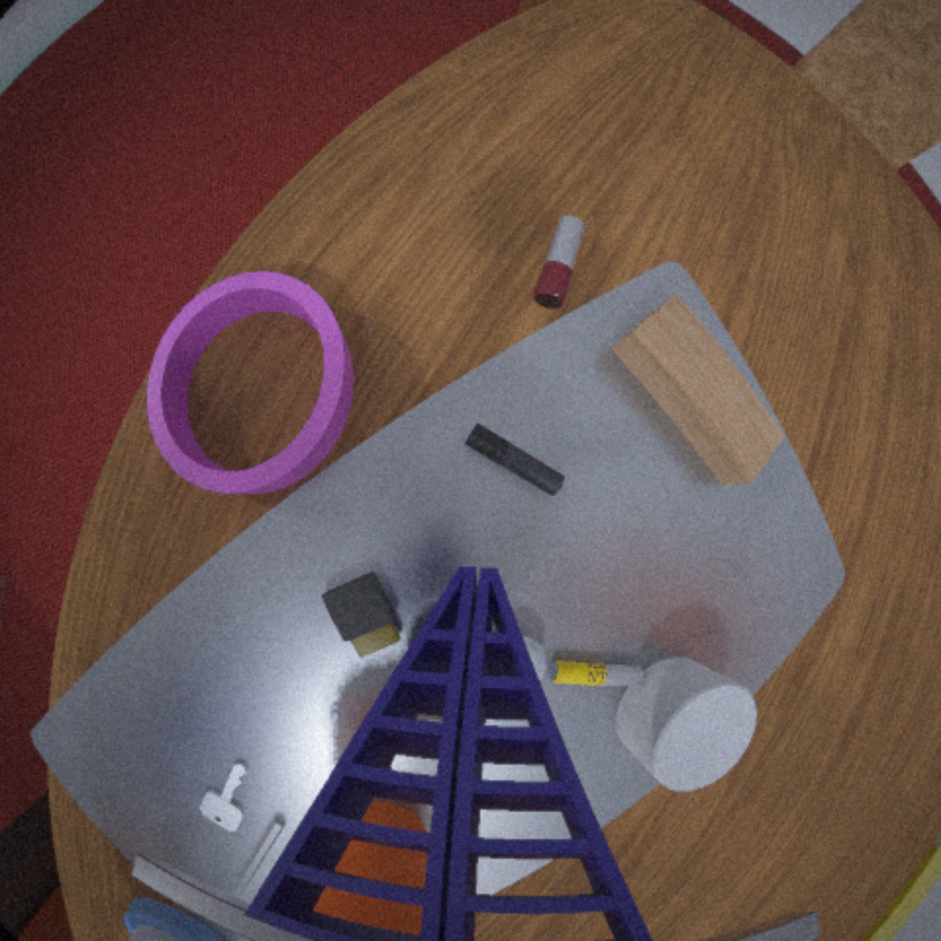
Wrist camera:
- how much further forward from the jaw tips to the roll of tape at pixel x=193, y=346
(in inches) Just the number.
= 3
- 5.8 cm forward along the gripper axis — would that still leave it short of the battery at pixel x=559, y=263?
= Yes.
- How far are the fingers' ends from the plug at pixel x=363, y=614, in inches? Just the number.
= 3
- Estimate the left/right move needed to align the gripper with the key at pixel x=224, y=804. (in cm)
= 14 to the left
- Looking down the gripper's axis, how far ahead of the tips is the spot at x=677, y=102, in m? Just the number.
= 0.29
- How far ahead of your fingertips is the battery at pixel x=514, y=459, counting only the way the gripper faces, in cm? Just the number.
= 8
